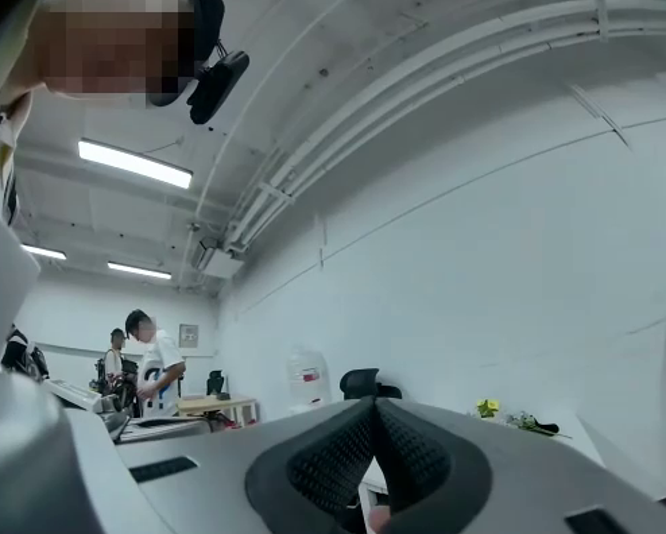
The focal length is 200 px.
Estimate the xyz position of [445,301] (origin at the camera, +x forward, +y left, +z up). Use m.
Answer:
(1.094, -0.669, -0.197)

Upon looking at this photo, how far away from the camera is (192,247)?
3.59m

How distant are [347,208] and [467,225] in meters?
1.27

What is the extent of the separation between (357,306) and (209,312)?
5.26m

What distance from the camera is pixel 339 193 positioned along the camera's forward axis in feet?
7.70

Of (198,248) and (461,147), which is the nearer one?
(461,147)

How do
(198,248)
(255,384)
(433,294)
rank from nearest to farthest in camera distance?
(433,294), (255,384), (198,248)

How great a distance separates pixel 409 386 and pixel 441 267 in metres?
0.79

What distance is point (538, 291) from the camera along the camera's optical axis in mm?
716

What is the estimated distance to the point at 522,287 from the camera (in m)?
0.79

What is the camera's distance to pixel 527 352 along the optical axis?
0.67 m

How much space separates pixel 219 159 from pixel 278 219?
5.253ft

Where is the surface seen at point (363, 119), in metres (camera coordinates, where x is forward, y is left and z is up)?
(1.487, -0.198, 1.193)

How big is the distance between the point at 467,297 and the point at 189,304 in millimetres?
6237

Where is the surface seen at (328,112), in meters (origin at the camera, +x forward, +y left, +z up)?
(2.114, 0.112, 1.753)

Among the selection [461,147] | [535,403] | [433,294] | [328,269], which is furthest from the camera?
[328,269]

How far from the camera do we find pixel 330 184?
2544 mm

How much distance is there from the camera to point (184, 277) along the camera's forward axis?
15.302 ft

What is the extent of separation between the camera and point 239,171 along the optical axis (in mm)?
2883

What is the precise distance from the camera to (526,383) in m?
0.62

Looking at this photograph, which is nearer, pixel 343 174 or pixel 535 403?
pixel 535 403

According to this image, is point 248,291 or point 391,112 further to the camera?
point 248,291

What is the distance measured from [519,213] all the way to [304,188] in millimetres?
1899
